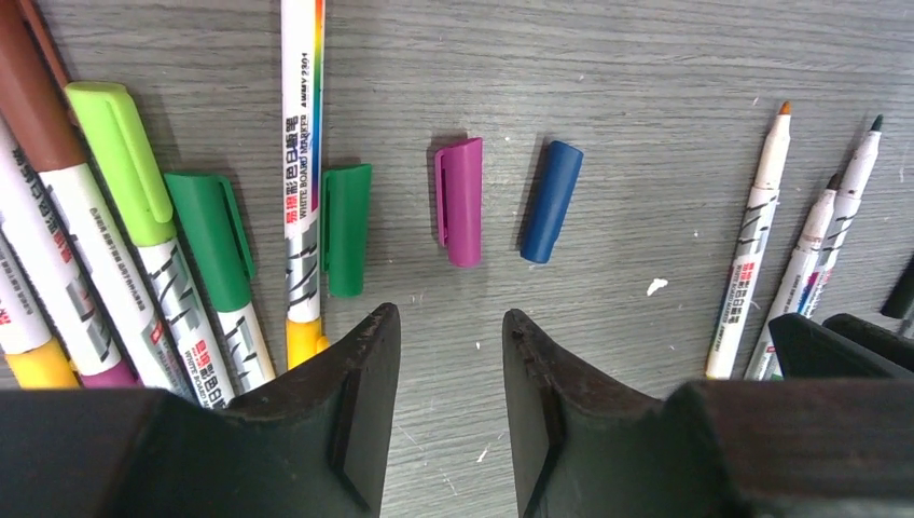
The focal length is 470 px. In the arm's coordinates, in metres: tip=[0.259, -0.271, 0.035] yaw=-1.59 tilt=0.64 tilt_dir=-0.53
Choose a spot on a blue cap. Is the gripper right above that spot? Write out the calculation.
Blue cap: at (563, 155)
Where the gripper would land: (431, 295)
Gap right in the image ≈ 0.042 m
Gap up in the image ≈ 0.049 m
Image right, in the arm's axes = (cos(yaw), sin(yaw)) = (cos(-1.59), sin(-1.59)) = (-0.019, -1.000)
Image up, in the arm's axes = (-sin(yaw), cos(yaw)) = (1.000, -0.019)
Move = gap right × image right + gap up × image up = 0.042 × (-0.019, -1.000) + 0.049 × (1.000, -0.019) = (0.048, -0.043) m
Target = tip + move = (0.259, -0.271) + (0.048, -0.043) = (0.307, -0.314) m
Length of the move = √(0.048² + (-0.043)²) = 0.064 m
Lined up (within 0.02 m)? 0.064 ≥ 0.02, so no
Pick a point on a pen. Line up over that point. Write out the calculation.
Pen: at (766, 188)
Where the gripper would land: (431, 295)
Gap right in the image ≈ 0.140 m
Gap up in the image ≈ 0.033 m
Image right, in the arm's axes = (cos(yaw), sin(yaw)) = (cos(-1.59), sin(-1.59)) = (-0.019, -1.000)
Image up, in the arm's axes = (-sin(yaw), cos(yaw)) = (1.000, -0.019)
Move = gap right × image right + gap up × image up = 0.140 × (-0.019, -1.000) + 0.033 × (1.000, -0.019) = (0.030, -0.141) m
Target = tip + move = (0.259, -0.271) + (0.030, -0.141) = (0.289, -0.412) m
Length of the move = √(0.030² + (-0.141)²) = 0.144 m
Lined up already (within 0.02 m)? 0.144 ≥ 0.02, so no
